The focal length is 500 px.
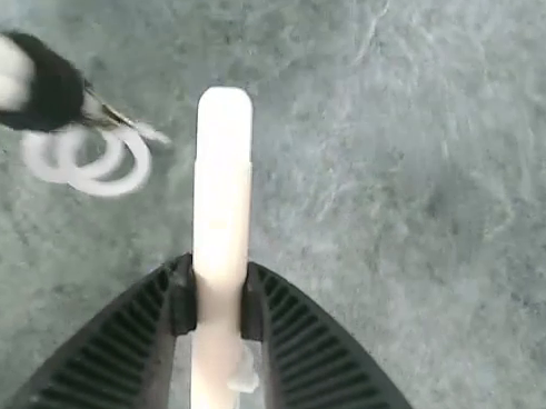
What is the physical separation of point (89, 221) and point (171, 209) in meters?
0.038

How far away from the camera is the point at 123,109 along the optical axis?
22.3 centimetres

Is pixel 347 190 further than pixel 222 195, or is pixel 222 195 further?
pixel 347 190

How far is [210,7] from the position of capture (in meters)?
0.221

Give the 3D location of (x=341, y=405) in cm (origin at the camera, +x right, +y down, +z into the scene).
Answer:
(1.2, 3.5, 8.8)

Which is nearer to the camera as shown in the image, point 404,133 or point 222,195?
point 222,195

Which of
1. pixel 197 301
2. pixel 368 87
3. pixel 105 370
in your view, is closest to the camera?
pixel 105 370

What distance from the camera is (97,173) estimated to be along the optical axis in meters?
0.224

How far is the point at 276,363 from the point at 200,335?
0.035 meters

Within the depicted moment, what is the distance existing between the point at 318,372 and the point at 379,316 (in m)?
0.140

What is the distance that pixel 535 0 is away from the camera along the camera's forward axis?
0.732 ft

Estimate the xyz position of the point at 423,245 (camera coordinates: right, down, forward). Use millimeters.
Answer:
(67, 18, 227)

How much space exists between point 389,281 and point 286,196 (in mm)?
60

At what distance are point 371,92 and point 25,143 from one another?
0.518 ft

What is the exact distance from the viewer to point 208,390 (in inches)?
5.18

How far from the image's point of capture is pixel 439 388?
0.231m

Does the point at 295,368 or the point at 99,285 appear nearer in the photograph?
the point at 295,368

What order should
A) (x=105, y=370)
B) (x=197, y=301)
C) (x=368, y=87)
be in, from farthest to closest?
1. (x=368, y=87)
2. (x=197, y=301)
3. (x=105, y=370)

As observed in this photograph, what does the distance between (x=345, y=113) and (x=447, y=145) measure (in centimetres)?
4.7

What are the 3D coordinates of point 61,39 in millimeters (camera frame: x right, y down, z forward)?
(-95, -74, 220)

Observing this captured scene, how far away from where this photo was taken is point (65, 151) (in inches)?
8.80

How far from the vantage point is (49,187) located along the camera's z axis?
0.225 meters

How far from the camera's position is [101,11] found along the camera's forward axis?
0.722 feet
